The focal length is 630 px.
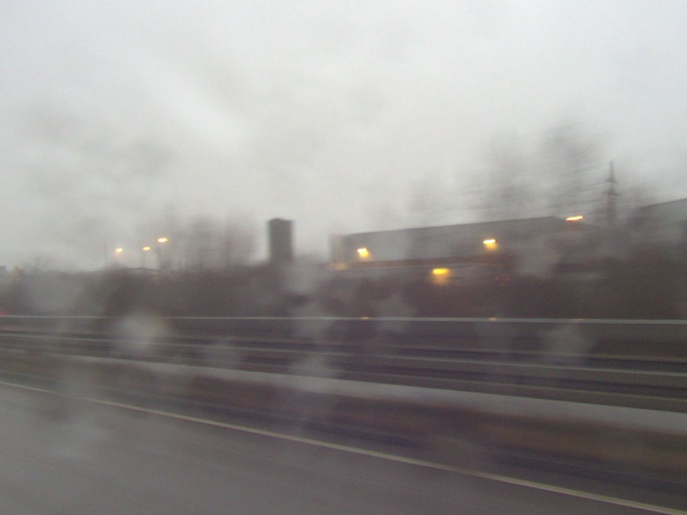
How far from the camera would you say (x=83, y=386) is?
11109 mm

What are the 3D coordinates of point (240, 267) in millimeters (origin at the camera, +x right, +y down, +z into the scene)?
(-5148, 512, 31339)

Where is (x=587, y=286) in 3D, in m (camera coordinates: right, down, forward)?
(8.23, 0.96, 21.07)

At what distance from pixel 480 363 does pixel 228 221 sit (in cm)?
2910

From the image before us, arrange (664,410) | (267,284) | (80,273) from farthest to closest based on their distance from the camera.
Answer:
(80,273) > (267,284) > (664,410)

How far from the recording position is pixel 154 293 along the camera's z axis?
130 ft

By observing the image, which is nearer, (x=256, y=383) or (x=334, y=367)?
(x=334, y=367)

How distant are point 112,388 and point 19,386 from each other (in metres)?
2.32

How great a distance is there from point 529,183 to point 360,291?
8.61m

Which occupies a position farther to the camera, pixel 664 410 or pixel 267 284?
pixel 267 284

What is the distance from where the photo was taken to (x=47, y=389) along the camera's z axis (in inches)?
448

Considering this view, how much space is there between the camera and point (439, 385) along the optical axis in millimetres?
6667

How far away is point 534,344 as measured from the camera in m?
6.41

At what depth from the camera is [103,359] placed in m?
11.7

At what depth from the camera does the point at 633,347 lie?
5688 millimetres

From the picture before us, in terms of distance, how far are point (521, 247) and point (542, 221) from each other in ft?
5.18

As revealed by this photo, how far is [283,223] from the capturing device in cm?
6988

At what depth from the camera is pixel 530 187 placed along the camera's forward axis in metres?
26.3

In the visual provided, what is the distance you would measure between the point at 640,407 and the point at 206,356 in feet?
20.5

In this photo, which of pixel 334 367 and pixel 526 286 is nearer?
pixel 334 367

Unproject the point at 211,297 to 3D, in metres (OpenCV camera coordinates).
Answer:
(-6.78, 2.03, 32.43)

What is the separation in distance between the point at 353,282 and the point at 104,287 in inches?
791

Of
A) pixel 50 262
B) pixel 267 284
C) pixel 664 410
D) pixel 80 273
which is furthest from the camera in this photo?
pixel 50 262
